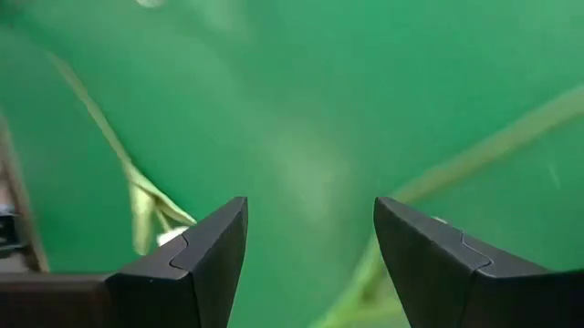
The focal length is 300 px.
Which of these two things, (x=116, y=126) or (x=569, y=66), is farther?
(x=116, y=126)

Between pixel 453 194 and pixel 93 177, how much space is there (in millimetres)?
366

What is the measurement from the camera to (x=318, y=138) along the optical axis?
259mm

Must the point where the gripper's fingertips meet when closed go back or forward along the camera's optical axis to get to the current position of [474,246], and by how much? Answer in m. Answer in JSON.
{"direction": "back", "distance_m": 0.040}

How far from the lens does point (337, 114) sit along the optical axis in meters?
0.256

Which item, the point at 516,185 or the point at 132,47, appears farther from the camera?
the point at 132,47

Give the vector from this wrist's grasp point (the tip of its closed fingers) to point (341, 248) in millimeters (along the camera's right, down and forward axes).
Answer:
(31, 53, 136)

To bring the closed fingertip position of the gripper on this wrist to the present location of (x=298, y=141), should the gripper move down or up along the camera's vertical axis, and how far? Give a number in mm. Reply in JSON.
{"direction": "up", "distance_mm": 36}

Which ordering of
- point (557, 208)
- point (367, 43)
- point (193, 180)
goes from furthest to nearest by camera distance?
point (193, 180), point (367, 43), point (557, 208)

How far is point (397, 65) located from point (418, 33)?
0.099 ft

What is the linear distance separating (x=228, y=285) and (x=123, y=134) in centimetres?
30.7

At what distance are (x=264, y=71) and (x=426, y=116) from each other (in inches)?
5.88

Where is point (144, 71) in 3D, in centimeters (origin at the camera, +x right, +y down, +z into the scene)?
(-16.2, -10.0, 32.7)

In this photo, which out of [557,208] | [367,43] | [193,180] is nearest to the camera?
[557,208]

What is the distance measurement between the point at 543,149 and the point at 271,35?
239 mm

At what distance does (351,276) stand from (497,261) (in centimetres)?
19.3

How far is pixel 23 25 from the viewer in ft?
1.308

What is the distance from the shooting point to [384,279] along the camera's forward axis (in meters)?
0.233

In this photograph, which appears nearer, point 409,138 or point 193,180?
point 409,138

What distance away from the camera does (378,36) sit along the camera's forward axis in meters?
0.251

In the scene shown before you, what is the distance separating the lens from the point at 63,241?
34.2cm

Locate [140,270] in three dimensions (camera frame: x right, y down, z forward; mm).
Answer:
(-29, 21, 56)

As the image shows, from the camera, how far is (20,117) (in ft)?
1.259

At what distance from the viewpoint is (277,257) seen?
26.1 centimetres

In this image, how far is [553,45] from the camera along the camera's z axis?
0.695 feet

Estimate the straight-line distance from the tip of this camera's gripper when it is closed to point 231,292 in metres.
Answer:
0.042

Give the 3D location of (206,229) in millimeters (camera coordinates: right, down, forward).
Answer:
(-22, 17, 77)
